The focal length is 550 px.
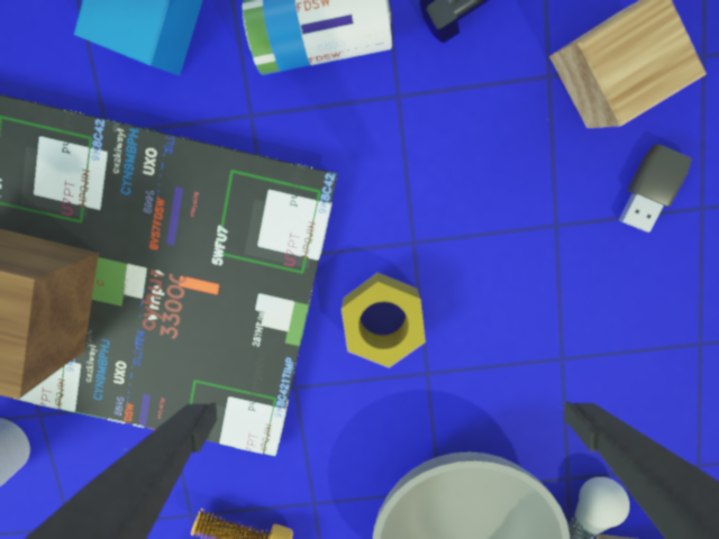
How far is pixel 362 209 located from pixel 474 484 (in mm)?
137

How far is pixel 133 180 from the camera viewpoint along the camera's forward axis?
0.724ft

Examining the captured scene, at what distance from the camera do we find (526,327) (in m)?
0.242

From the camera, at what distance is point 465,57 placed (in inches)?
8.57

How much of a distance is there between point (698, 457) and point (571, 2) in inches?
8.16

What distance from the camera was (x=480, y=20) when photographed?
214mm

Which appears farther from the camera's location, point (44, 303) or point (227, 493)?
point (227, 493)

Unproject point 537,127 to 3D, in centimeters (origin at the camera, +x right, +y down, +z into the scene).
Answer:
(7.2, -5.7, 22.3)

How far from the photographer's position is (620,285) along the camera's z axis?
237 millimetres

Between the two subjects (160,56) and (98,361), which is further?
(98,361)

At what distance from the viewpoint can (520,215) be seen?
231mm

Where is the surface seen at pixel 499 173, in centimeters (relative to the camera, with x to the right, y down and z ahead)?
(5.8, -3.9, 22.7)

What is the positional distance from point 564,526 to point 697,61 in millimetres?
185

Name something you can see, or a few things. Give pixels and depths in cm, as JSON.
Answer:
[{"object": "bowl", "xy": [470, 502], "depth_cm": 25.7}, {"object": "bolt", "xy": [234, 529], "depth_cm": 25.5}, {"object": "nut", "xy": [393, 341], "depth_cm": 23.3}, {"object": "USB stick", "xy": [654, 185], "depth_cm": 22.0}, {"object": "battery", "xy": [314, 30], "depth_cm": 19.3}, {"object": "book", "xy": [171, 266], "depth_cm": 22.8}]

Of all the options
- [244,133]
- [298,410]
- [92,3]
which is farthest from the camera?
[298,410]

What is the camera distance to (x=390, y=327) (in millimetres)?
243

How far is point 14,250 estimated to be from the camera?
0.205 metres

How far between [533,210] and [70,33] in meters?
0.199
